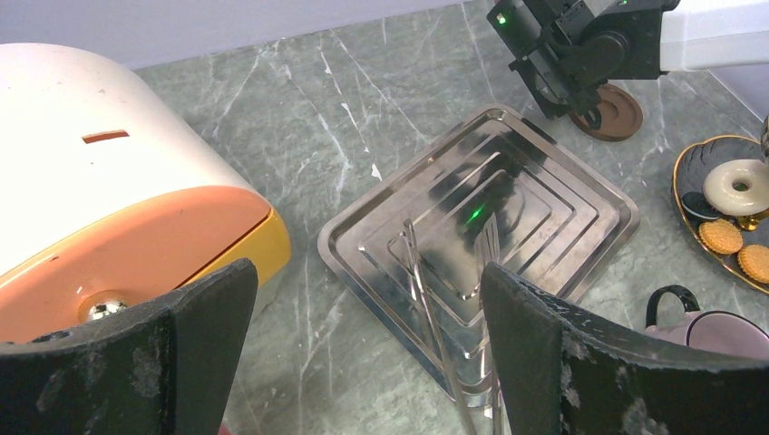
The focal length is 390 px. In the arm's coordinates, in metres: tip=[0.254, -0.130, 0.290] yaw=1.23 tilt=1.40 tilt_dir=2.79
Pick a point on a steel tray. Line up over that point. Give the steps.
Steel tray: at (495, 176)
Spot straight below the gripper: (355, 374)
Error right in the picture ~ 0.174 m
Error up in the picture ~ 0.249 m
Picture right, in the arm's axes = (cos(yaw), sin(yaw)) = (cos(1.23), sin(1.23)) = (0.334, 0.942)
Picture up, in the arm's axes = (-sin(yaw), cos(yaw)) = (-0.942, 0.334)
Move = error right * picture right + error up * picture up = 0.174 * (0.334, 0.942) + 0.249 * (-0.942, 0.334) = (-0.176, 0.247) m
Target = tip + move = (0.254, -0.130) + (-0.176, 0.247) = (0.078, 0.117) m
Distance to move = sqrt((-0.176)**2 + 0.247**2) = 0.303 m
Already lined up (within 0.02 m)? 0.303 >= 0.02, so no
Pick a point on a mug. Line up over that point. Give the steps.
Mug: at (714, 331)
Spot straight below the gripper: (355, 374)
Error right in the picture ~ 0.336 m
Error up in the picture ~ 0.033 m
Picture right, in the arm's axes = (cos(yaw), sin(yaw)) = (cos(1.23), sin(1.23)) = (0.334, 0.942)
Picture up, in the arm's axes = (-sin(yaw), cos(yaw)) = (-0.942, 0.334)
Move = error right * picture right + error up * picture up = 0.336 * (0.334, 0.942) + 0.033 * (-0.942, 0.334) = (0.081, 0.328) m
Target = tip + move = (0.254, -0.130) + (0.081, 0.328) = (0.335, 0.198) m
Distance to move = sqrt(0.081**2 + 0.328**2) = 0.338 m
Already lined up (within 0.02 m)? 0.338 >= 0.02, so no
